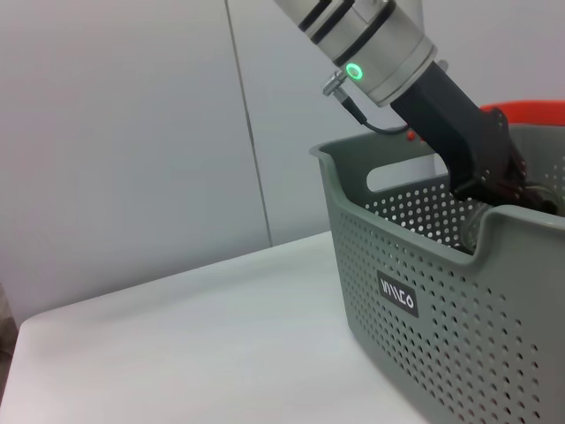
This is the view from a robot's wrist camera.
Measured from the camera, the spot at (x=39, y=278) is 79 cm away.
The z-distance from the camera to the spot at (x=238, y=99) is 82 cm.
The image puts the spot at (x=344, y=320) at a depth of 59 cm.
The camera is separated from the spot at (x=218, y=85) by 81 cm.
